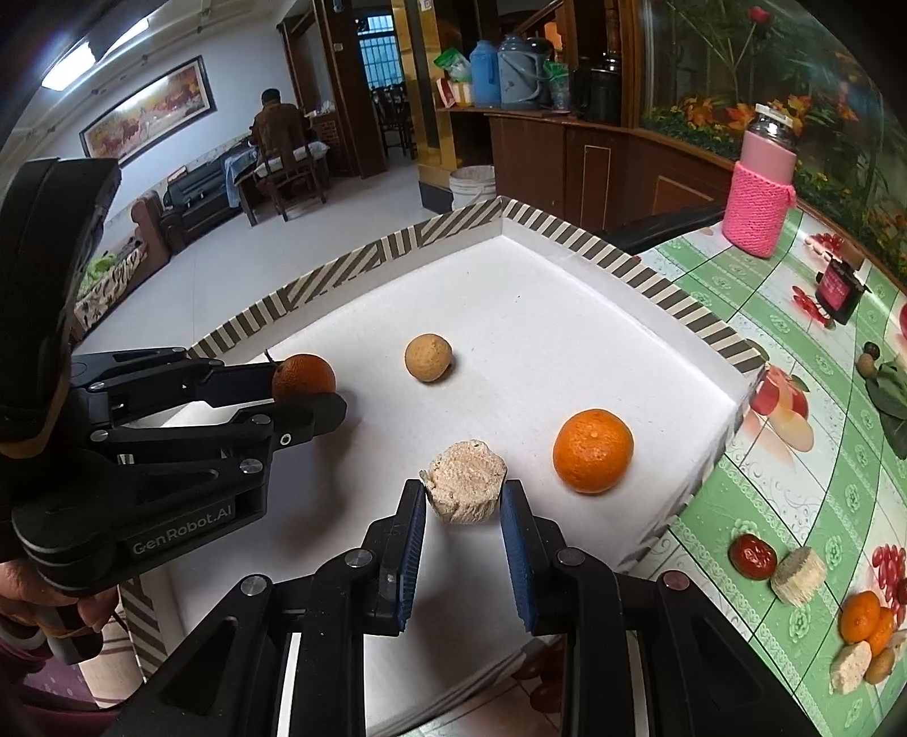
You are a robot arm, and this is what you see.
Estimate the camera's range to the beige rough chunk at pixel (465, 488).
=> about 115 mm
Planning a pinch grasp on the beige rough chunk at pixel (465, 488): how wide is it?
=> about 30 mm
